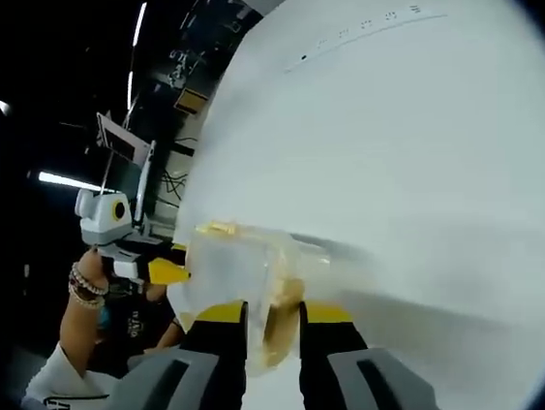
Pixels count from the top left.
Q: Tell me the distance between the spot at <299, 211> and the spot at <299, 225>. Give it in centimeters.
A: 1.5 centimeters
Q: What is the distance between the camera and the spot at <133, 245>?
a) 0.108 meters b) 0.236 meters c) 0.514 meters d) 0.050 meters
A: b
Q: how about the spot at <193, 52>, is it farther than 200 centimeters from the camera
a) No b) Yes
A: b
